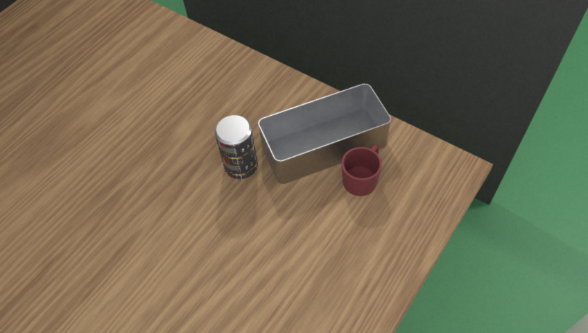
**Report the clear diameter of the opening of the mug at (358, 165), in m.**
0.065 meters

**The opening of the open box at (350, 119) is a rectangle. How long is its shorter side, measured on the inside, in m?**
0.104 meters

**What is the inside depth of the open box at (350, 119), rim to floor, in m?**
0.076 meters

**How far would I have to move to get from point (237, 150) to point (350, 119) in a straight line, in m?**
0.271 meters

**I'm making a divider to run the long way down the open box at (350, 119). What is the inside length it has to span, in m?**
0.230 meters

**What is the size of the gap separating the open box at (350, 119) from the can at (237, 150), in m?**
0.019 meters

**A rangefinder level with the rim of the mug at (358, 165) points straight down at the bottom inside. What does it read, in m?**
0.056 meters

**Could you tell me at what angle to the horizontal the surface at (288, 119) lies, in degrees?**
90°

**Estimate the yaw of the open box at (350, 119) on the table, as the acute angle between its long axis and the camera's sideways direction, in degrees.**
22°

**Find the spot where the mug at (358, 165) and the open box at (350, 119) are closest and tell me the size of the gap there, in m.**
0.014 meters

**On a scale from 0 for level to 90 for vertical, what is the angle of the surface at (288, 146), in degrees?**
0°

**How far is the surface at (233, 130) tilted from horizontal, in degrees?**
0°

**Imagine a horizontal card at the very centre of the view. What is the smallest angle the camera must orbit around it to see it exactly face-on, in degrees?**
34°

